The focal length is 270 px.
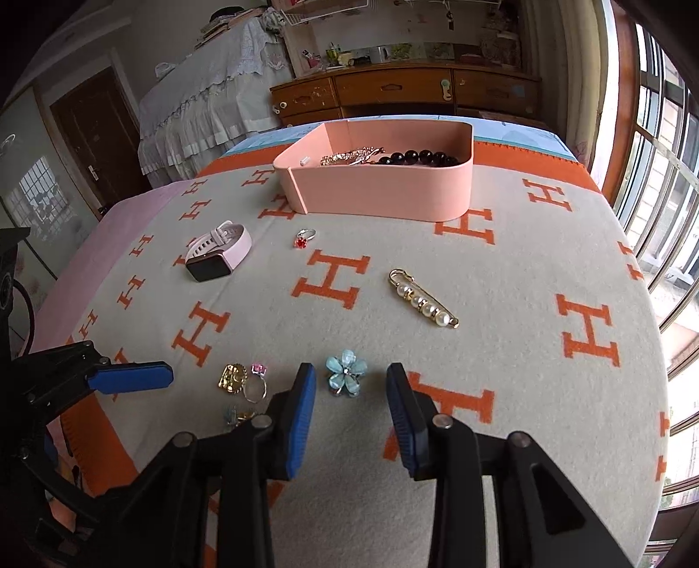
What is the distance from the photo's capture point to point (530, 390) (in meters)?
0.106

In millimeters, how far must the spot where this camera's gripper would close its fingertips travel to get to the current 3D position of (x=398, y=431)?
48

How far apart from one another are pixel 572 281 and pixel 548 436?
0.106m

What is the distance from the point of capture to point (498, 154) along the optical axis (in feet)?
0.814

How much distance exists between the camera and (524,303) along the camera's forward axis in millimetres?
135

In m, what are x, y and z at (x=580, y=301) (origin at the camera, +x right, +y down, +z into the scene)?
(0.148, 0.000, 0.124)

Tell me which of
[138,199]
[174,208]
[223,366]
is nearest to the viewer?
[223,366]

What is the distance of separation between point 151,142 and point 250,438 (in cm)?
240.2

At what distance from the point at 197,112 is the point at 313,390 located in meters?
1.742

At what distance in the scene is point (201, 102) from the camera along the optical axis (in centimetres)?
104.3

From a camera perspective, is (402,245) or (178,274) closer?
(402,245)

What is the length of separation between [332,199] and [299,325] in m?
0.113

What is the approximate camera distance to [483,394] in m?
0.113

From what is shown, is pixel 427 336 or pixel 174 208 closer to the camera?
pixel 427 336

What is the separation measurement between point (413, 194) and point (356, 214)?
55 mm

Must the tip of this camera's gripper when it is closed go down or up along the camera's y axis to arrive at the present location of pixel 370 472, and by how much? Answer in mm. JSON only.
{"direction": "down", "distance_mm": 41}

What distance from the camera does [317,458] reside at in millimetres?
111

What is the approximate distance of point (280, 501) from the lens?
0.100m

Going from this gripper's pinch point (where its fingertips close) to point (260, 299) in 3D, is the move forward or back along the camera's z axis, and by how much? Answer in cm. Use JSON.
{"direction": "forward", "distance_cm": 5.3}

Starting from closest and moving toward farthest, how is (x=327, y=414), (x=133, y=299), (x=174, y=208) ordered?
(x=327, y=414), (x=133, y=299), (x=174, y=208)

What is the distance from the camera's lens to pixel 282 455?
66 millimetres

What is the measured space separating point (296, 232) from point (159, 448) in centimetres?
20.2

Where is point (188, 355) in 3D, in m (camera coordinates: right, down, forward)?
(-0.117, 0.040, 0.165)

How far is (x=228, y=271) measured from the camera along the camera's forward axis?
202 mm

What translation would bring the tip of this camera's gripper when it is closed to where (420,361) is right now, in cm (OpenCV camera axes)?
(3.5, -0.6, 0.2)

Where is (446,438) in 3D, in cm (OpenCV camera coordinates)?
(2.8, 4.0, 6.6)
